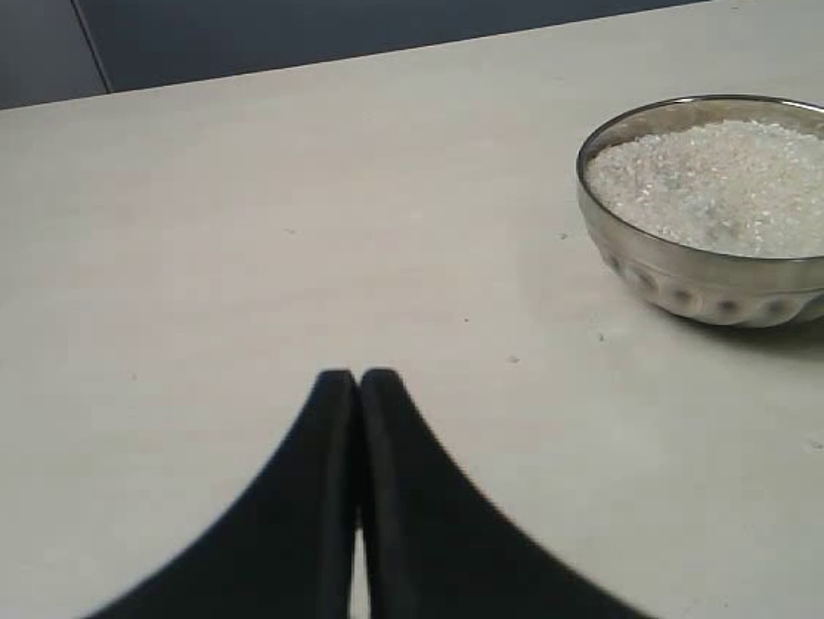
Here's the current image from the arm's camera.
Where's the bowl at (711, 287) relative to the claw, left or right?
Right

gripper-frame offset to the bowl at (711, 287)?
Right: 14.4 cm, then down: 5.3 cm, then forward: 16.8 cm

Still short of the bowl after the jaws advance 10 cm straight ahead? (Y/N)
Y

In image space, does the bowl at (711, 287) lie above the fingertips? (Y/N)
Y

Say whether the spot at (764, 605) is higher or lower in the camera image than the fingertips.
Lower

